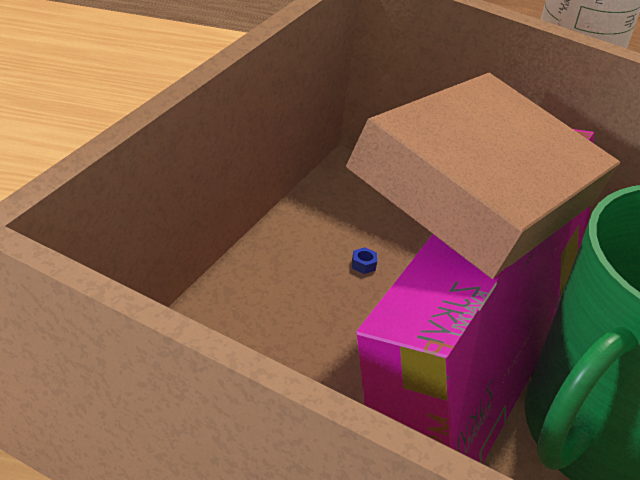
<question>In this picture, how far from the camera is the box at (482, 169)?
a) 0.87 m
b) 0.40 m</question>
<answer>b) 0.40 m</answer>
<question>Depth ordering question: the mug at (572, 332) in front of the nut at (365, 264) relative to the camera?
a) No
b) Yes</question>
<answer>b) Yes</answer>
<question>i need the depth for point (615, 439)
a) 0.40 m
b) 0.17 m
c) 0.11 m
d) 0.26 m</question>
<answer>a) 0.40 m</answer>
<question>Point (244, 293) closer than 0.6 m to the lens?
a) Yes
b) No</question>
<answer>a) Yes</answer>
